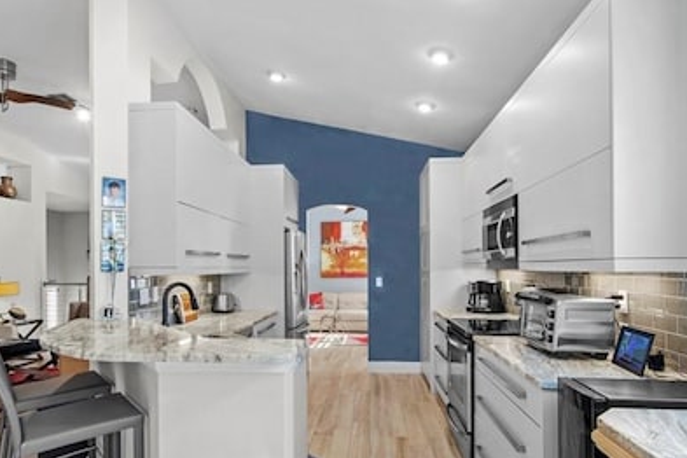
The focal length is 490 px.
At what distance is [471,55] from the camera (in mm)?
3629

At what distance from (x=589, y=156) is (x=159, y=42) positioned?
9.66 ft

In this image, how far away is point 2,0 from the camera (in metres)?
3.37

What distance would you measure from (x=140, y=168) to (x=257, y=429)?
1.78 meters

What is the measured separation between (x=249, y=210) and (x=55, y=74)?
2157mm

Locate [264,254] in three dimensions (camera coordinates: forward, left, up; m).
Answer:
(4.90, 0.80, -0.27)

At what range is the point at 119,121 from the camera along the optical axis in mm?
2760

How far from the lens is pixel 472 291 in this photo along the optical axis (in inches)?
182

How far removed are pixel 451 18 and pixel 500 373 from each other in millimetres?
2168

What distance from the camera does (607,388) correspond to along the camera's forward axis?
5.22ft

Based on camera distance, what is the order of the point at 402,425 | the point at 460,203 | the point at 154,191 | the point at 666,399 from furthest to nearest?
1. the point at 460,203
2. the point at 402,425
3. the point at 154,191
4. the point at 666,399

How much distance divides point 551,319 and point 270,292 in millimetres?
3113

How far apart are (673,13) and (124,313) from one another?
2.82m

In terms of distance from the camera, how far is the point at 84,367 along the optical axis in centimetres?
271

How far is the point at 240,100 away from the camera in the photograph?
18.9ft

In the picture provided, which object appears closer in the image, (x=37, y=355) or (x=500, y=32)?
(x=500, y=32)

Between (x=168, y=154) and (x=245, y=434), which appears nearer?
(x=245, y=434)

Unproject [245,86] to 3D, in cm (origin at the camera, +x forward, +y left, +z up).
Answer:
(522, 103, 146)

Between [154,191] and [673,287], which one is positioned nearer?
[673,287]

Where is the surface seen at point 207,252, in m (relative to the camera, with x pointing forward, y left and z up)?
(3.29, 0.93, -0.17)

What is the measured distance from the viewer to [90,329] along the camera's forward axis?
82.0 inches

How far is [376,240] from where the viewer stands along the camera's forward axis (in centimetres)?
618

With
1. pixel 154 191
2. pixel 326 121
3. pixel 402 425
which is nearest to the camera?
pixel 154 191
